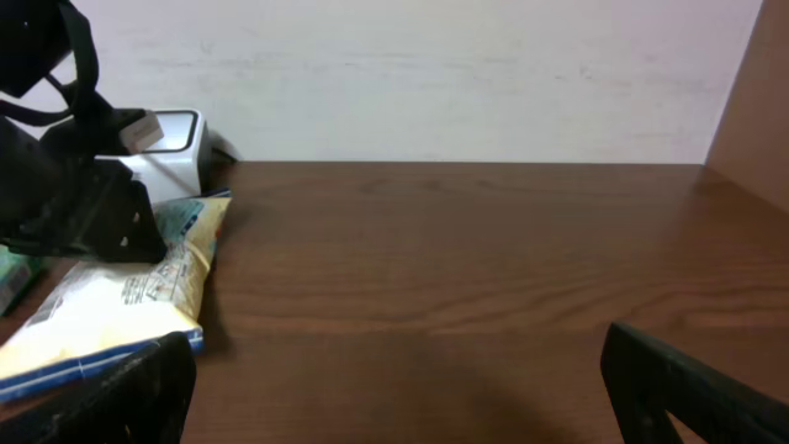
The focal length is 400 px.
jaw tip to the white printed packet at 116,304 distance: 25.6 cm.
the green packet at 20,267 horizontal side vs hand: Left.
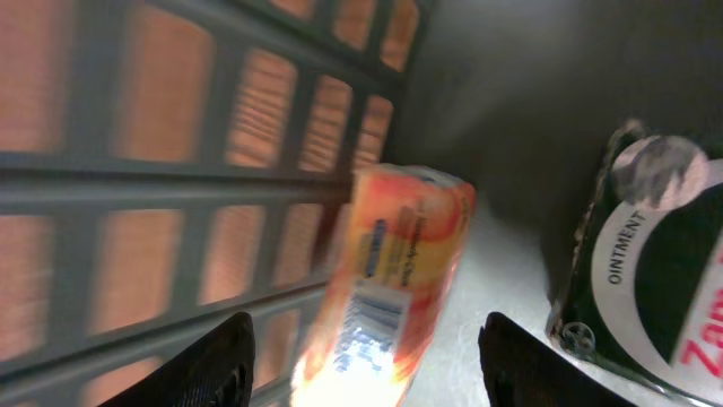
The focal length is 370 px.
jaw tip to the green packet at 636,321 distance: 7.0 cm.
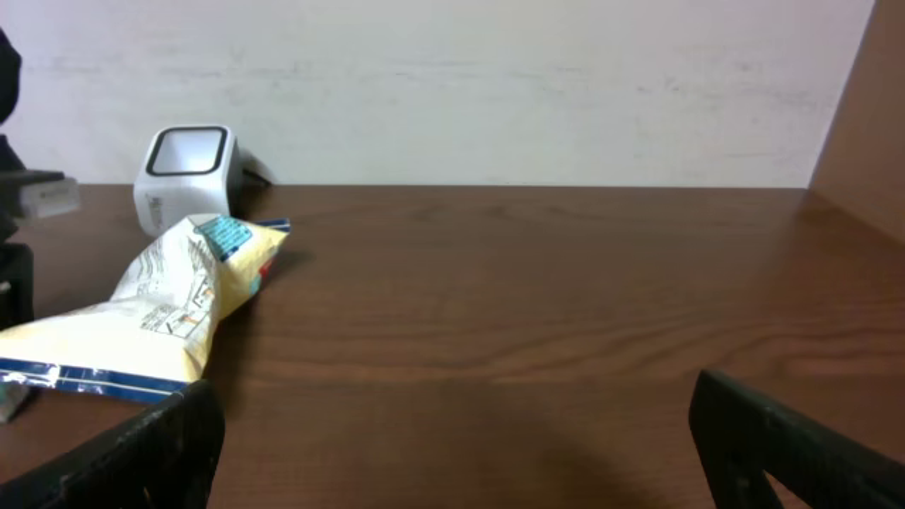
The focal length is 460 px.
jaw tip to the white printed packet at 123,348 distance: 25.6 cm.
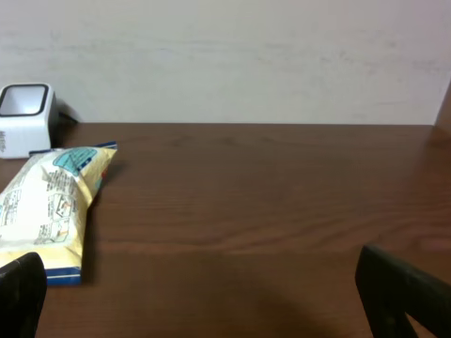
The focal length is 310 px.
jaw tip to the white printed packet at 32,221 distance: 26.4 cm.
